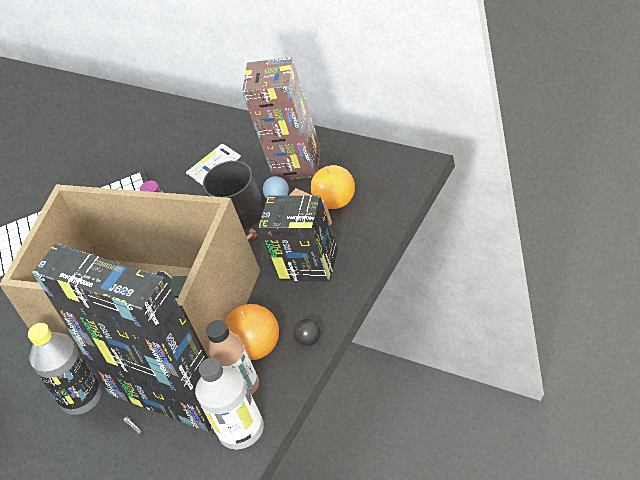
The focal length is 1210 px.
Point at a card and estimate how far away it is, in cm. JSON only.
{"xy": [212, 160], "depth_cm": 208.9}
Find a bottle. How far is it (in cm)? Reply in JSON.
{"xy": [228, 405], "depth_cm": 161.2}
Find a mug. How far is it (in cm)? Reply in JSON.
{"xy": [233, 182], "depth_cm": 199.4}
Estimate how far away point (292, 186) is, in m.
2.005
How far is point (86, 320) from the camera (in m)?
1.625
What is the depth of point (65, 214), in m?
1.891
